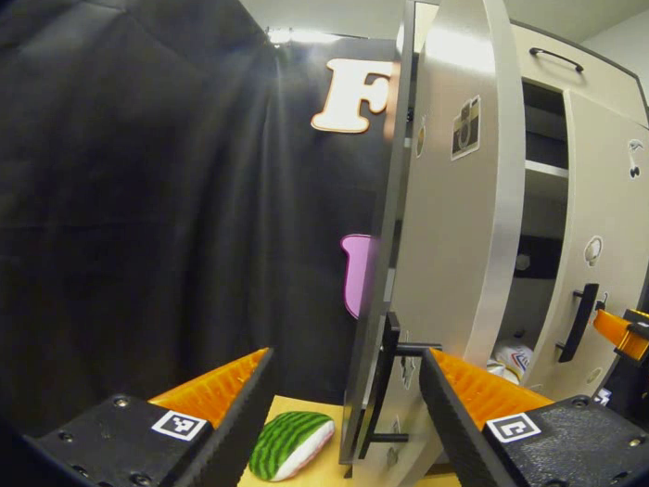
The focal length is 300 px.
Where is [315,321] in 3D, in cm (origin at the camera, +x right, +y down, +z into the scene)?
(-2.8, 25.5, 82.7)

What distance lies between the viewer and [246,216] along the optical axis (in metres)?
0.761

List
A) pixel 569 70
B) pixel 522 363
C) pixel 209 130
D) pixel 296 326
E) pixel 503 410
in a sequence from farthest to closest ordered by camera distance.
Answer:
pixel 296 326 > pixel 209 130 > pixel 522 363 > pixel 569 70 > pixel 503 410

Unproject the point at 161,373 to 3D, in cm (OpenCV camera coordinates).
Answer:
(-35.3, 31.8, 50.9)

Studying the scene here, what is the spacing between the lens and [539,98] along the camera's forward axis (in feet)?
1.104

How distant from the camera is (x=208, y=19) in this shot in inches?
17.58

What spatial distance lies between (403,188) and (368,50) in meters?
0.714

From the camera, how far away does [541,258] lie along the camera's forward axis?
0.564m

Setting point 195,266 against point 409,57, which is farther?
point 195,266

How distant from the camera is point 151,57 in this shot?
36.1 centimetres

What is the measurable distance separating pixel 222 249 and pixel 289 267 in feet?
0.665

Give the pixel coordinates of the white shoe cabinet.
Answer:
[600,118]

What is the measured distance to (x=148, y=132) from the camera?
42.7cm

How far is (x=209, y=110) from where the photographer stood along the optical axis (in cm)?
57.5

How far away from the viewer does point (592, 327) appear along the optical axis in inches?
12.06

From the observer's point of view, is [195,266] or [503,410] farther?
[195,266]

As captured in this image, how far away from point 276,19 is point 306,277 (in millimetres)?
959

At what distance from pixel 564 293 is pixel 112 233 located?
69.1cm
